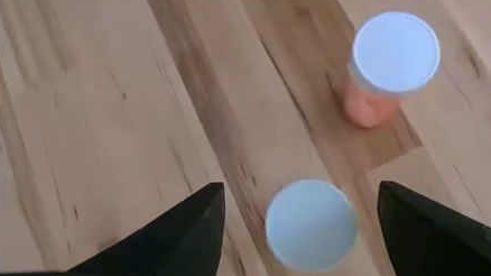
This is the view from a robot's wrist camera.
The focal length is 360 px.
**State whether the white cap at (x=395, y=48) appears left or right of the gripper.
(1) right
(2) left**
(1) right

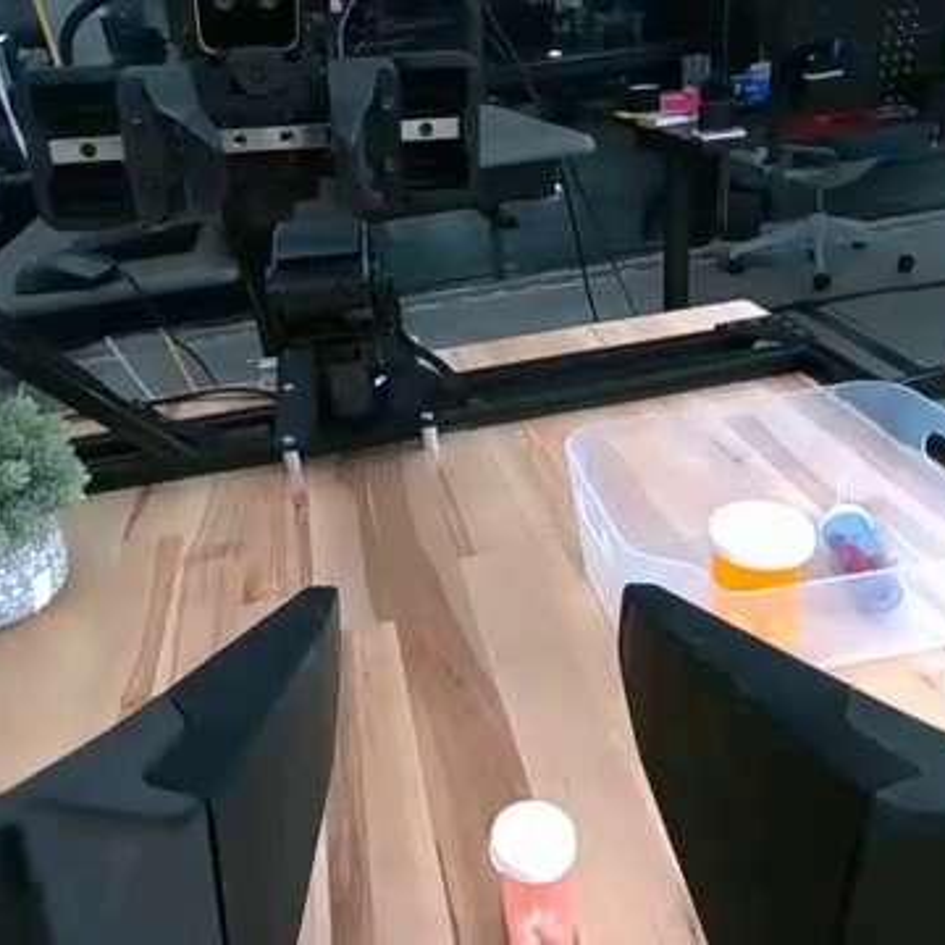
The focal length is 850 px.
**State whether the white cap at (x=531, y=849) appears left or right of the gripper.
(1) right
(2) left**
(1) right

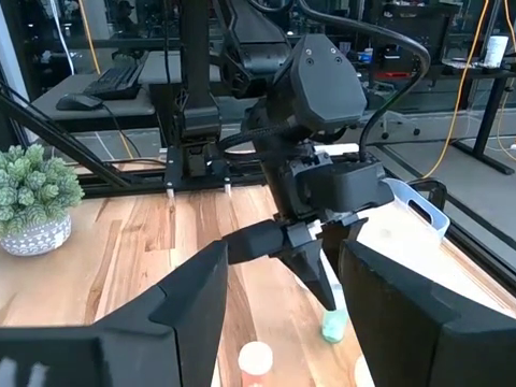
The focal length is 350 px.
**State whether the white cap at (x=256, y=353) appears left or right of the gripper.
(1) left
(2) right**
(1) left

